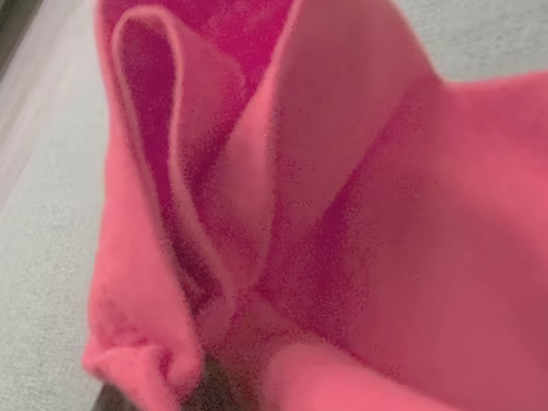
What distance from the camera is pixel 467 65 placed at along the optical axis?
22.7 cm

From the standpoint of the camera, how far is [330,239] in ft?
0.366

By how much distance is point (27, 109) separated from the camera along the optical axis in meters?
1.911

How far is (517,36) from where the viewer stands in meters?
0.221

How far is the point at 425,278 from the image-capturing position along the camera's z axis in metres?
0.106

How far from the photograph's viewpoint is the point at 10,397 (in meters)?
0.318
